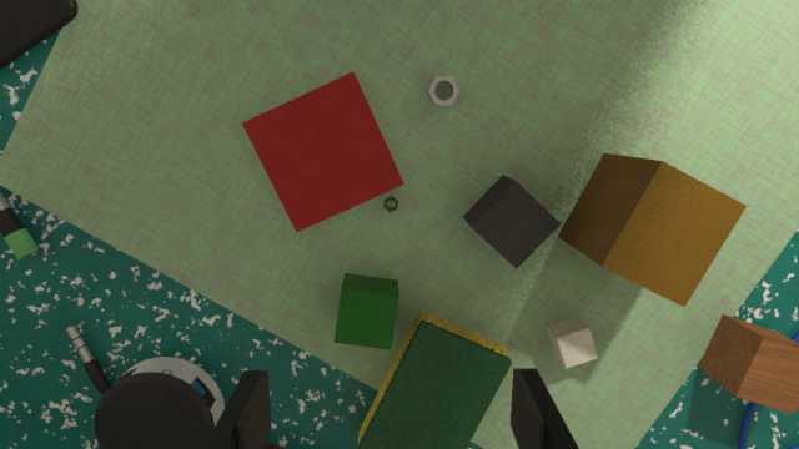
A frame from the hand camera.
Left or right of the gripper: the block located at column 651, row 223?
For the block located at column 651, row 223, it's right.
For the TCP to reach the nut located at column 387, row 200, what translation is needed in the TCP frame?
0.2 cm to the left, 0.2 cm up and 25.4 cm forward, relative to the hand.
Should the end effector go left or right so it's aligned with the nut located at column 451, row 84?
Looks like right.
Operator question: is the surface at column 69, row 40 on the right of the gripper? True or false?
false
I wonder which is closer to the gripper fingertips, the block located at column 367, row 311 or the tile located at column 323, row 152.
The block is the nearer one.
